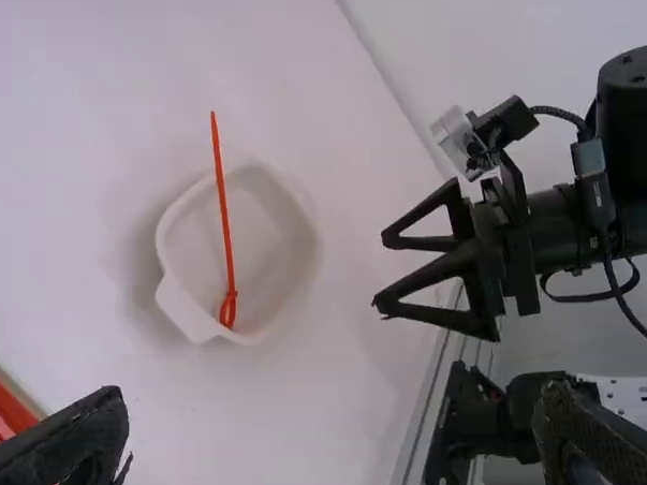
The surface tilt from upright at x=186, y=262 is 89 degrees.
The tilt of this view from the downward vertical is 53 degrees.
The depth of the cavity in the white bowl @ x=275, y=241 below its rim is 0.039m.
